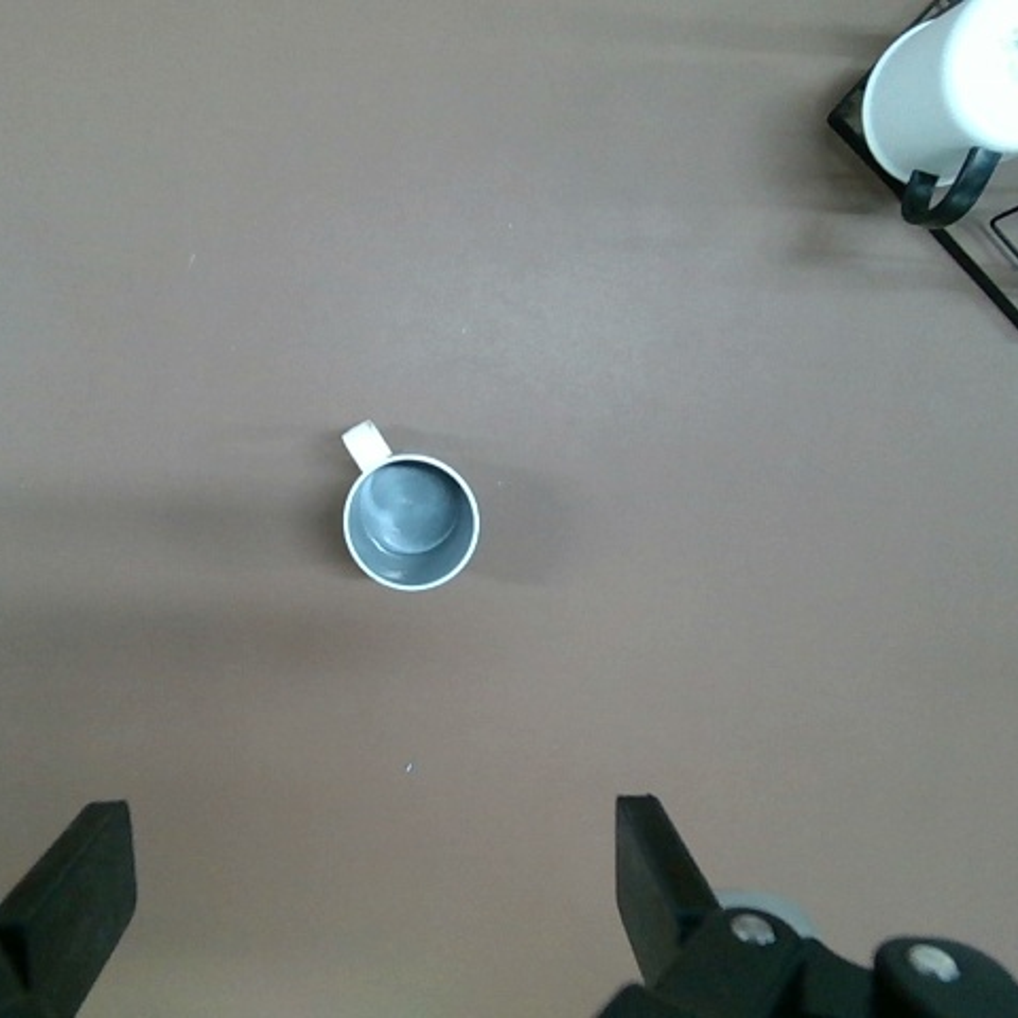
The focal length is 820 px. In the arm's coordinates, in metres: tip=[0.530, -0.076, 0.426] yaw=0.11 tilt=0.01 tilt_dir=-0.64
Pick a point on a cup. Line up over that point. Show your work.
Cup: at (410, 520)
Spot straight below the gripper: (404, 520)
Error right in the picture ≈ 0.004 m
Error up in the picture ≈ 0.000 m
Picture right, in the arm's axes = (cos(yaw), sin(yaw)) = (cos(0.11), sin(0.11)) = (0.994, 0.110)
Picture up, in the arm's axes = (-sin(yaw), cos(yaw)) = (-0.110, 0.994)
Move = error right × picture right + error up × picture up = 0.004 × (0.994, 0.110) + 0.000 × (-0.110, 0.994) = (0.004, 0.000) m
Target = tip + move = (0.530, -0.076) + (0.004, 0.000) = (0.534, -0.076) m
Length of the move = √(0.004² + 0.000²) = 0.004 m
Lined up before moving (within 0.02 m)? 0.004 < 0.02, so yes
